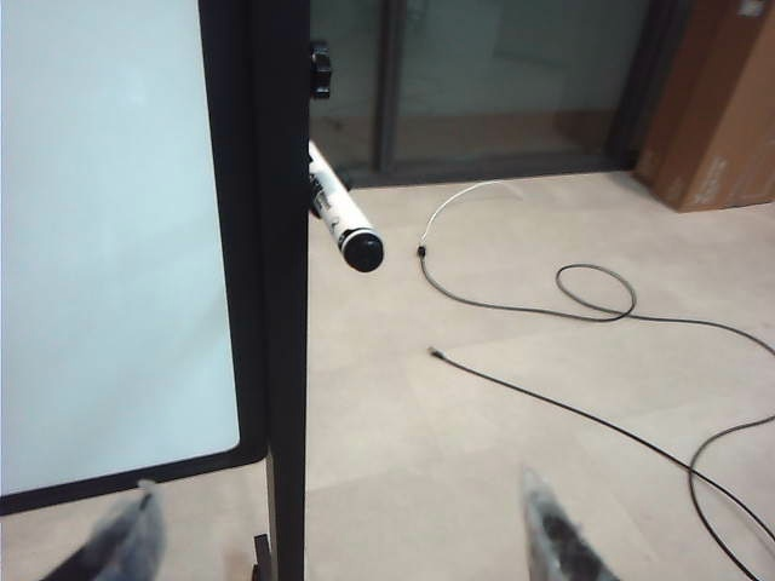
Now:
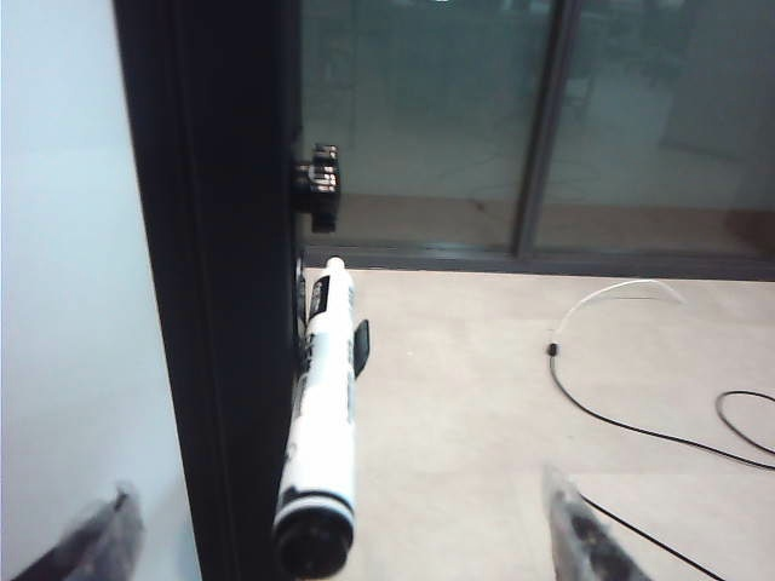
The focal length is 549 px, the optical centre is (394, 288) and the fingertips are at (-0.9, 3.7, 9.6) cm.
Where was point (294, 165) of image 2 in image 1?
[306, 49]
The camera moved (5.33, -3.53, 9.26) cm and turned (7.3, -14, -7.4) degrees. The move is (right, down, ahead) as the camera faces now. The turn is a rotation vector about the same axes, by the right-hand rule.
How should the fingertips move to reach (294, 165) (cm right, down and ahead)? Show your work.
Match in image 1: (306, 49)
Lens distortion: small
Without the rotation = (306, 49) rotated by (-7.3, 14, 7.4) degrees = (467, 129)
Disparity in x = 467 − 294 = 173 px
Pixels from centre = 467 − 394 = 73 px
Depth = (focal length × move right − pixels from centre × move ahead) / disparity = (549 × 5.33 − 73 × 9.26) / 173 = (2926.17 − 675.98) / 173 = 2250.19 / 173 = 13.0 cm
Right of the camera = (x − centre x) × depth / focal length = (294 − 394) × 13.0 / 549 = -2.4 cm
Down from the camera = (y − centre y) × depth / focal length = (165 − 288) × 13.0 / 549 = -2.9 cm
From the fingertips = (right, down, depth) − fingertips = (-2.4, -2.9, 13.0) − (-0.9, 3.7, 9.6) = (-1.5, -6.6, 3.4) cm
Would the fingertips close on that exact spot? no
